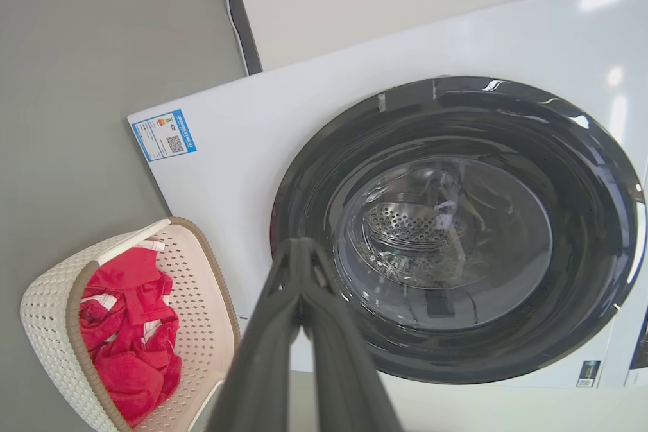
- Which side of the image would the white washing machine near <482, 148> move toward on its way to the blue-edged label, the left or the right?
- Left.
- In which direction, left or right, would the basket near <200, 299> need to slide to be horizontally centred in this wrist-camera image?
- Right.
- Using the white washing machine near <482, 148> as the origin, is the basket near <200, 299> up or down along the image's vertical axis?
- Down.
